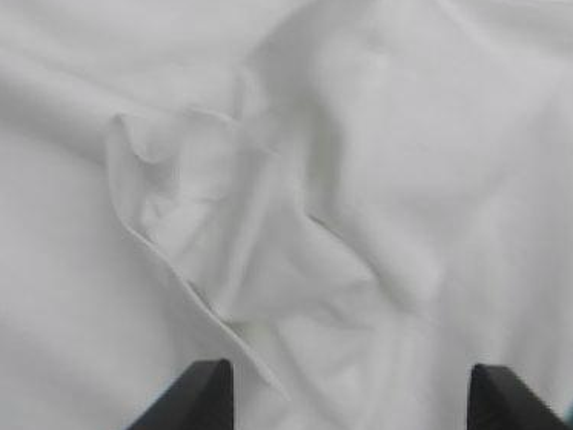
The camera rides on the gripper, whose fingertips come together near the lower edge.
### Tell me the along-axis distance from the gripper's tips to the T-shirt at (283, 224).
5.1 inches or so.

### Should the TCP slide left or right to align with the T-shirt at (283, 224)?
Left, judging by the image.

